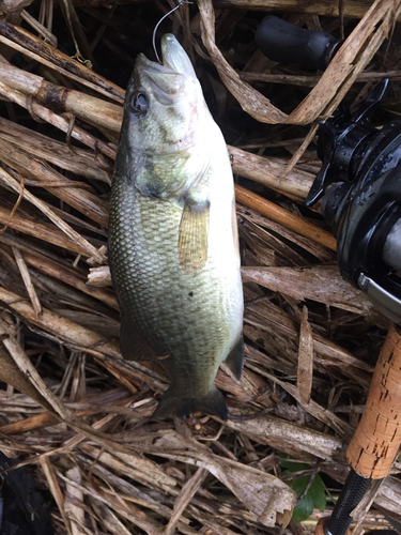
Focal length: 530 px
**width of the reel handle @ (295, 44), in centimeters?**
Best guess: 2 cm.

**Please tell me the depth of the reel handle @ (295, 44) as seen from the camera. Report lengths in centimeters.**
Maybe 30 cm.

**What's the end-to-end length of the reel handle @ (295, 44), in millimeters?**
Looks like 46 mm.

